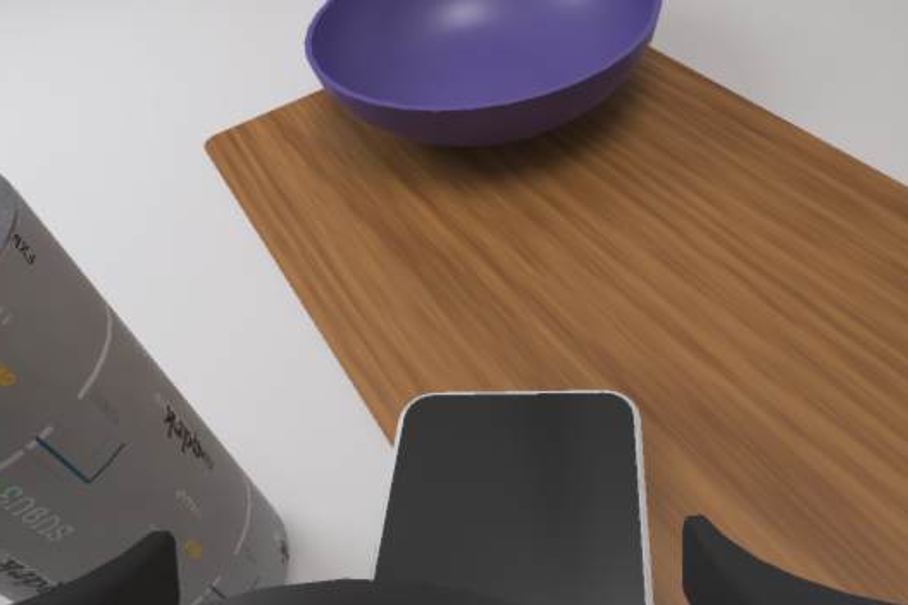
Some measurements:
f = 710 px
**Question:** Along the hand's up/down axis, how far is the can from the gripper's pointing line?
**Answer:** up 0.8 inches

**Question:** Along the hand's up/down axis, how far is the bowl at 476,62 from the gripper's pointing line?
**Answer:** up 5.3 inches

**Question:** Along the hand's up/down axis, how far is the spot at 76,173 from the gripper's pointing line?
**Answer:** up 3.1 inches

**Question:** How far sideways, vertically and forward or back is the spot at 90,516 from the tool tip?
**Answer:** left 2.6 inches, up 0.0 inches, forward 0.7 inches

